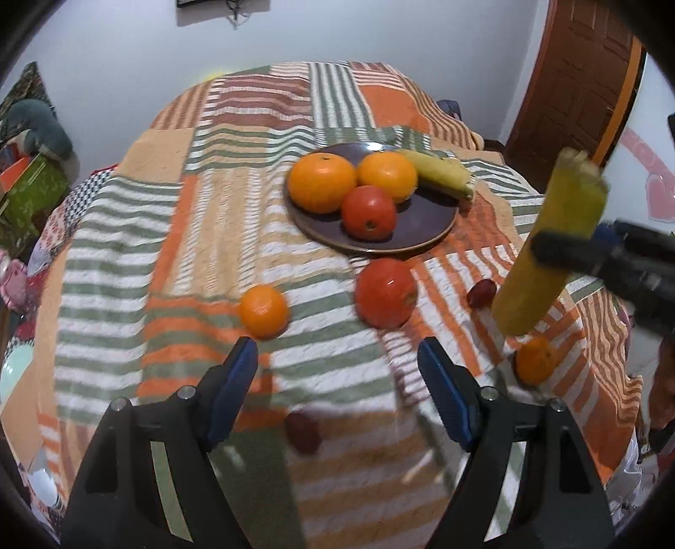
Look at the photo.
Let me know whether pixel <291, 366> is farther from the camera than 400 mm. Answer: no
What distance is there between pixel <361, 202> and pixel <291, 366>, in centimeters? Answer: 14.4 cm
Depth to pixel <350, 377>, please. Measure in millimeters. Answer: 161 mm
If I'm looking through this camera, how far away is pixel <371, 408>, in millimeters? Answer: 144 mm
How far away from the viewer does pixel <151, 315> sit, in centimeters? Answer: 17.0 cm
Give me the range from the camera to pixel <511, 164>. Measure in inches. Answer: 68.0 in
